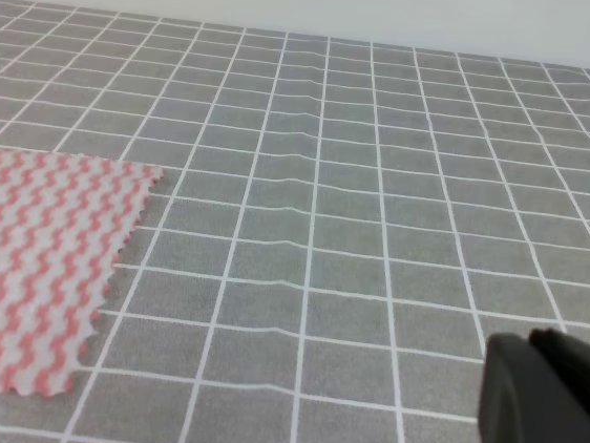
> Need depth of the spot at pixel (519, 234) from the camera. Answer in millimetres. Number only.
412
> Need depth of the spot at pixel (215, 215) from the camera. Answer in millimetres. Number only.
394
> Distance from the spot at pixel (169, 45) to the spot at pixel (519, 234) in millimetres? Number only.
388
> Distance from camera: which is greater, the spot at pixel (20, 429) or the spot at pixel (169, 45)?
spot at pixel (169, 45)
